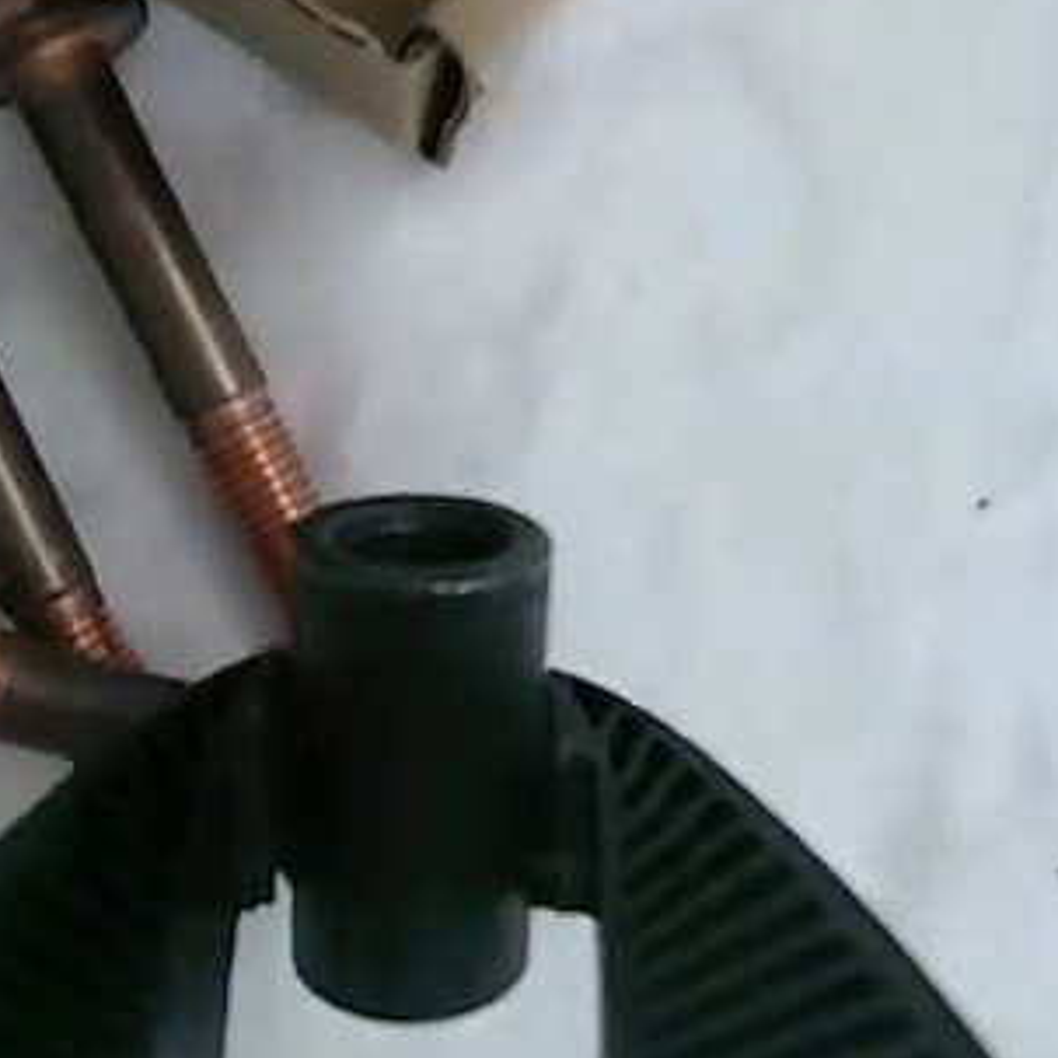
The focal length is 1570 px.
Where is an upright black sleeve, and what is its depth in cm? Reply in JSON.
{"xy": [420, 752], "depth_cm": 11.3}
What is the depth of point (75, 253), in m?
0.162
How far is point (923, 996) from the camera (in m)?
0.095
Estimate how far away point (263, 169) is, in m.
0.162
